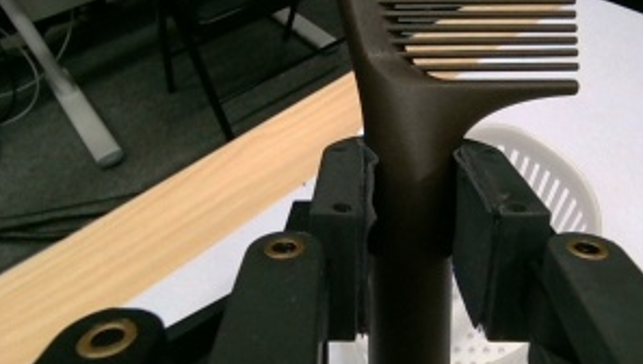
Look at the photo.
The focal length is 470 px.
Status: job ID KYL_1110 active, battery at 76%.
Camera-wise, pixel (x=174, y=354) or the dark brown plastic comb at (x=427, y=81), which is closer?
It looks like pixel (x=174, y=354) is nearer.
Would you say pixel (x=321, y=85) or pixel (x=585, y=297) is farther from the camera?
Pixel (x=321, y=85) sits farther back.
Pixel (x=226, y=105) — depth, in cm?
Close to 141.3 centimetres.
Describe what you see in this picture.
A gripper holds a dark brown comb upright above a white surface with a pale slotted basket on it, next to a light wooden strip and a dark carpeted floor.
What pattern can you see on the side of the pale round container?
It has a row of narrow slots.
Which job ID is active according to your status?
KYL_1110
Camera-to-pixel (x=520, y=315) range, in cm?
It's about 8.0 centimetres away.
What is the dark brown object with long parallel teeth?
A comb
